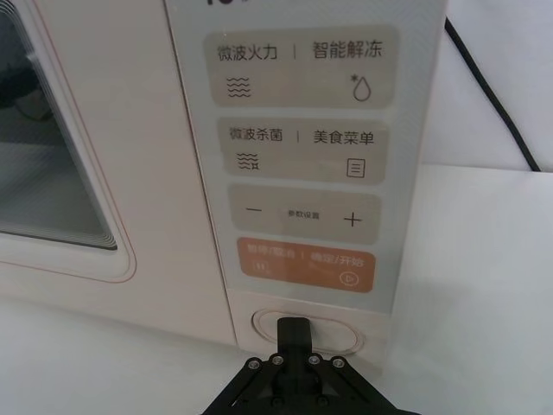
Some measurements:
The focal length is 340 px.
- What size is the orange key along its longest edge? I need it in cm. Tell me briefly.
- Based on the photo, the length of the orange key is estimated at 5.8 cm.
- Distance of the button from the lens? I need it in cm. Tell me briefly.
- The button is at a depth of 16.9 cm.
